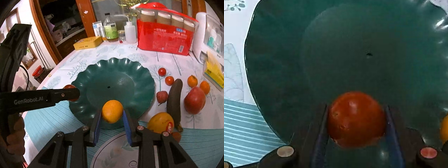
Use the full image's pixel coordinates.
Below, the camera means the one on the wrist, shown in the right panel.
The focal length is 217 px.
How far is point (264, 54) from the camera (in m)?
0.178
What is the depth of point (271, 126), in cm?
14.9
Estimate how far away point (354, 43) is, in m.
0.225
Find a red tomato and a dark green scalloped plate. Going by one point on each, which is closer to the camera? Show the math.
Red tomato: pixel (355, 118), depth ≈ 10.5 cm
Dark green scalloped plate: pixel (348, 15), depth ≈ 23.9 cm
Comparison: 10.5 < 23.9
Answer: red tomato
